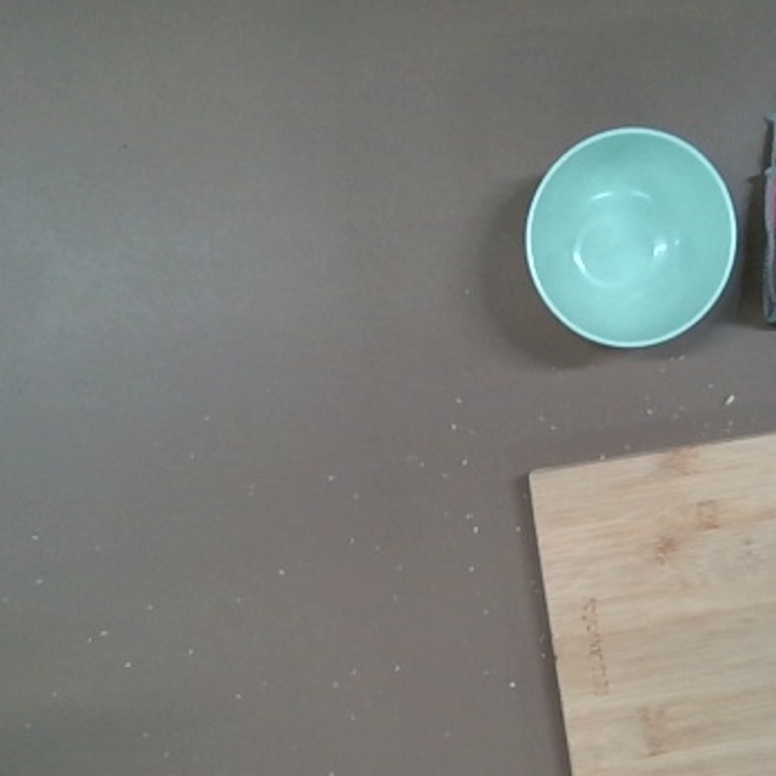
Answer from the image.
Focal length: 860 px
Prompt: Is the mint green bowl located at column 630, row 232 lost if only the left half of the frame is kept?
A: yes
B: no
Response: A

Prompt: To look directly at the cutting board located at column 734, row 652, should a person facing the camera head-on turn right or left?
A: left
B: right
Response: A

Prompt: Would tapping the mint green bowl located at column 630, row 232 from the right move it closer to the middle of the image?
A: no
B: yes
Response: B

